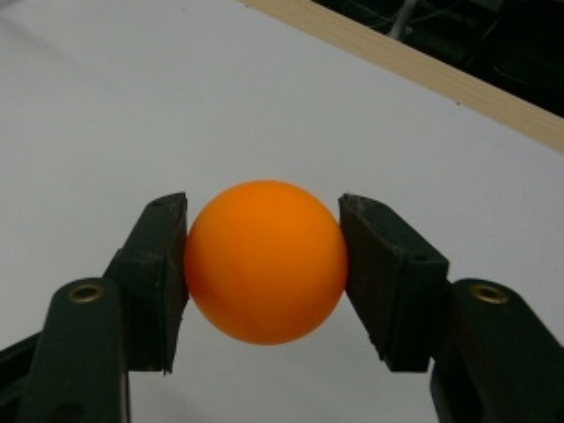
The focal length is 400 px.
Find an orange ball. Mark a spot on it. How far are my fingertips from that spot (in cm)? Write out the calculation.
Where the fingertips would meet: pixel (262, 232), depth ≈ 11.2 cm
Orange ball: pixel (265, 263), depth ≈ 8.0 cm
Ahead = object depth − fingertip depth = 8.0 − 11.2 = -3.2 cm
Right of the fingertips ≈ -0.2 cm
Down from the fingertips ≈ 0.4 cm
Straight-line distance = √(ahead² + right² + down²) = √((-3.2)² + (-0.2)² + 0.4²) = 3.2 cm
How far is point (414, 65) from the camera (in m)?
0.373
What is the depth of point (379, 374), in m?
0.181
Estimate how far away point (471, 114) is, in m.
0.298
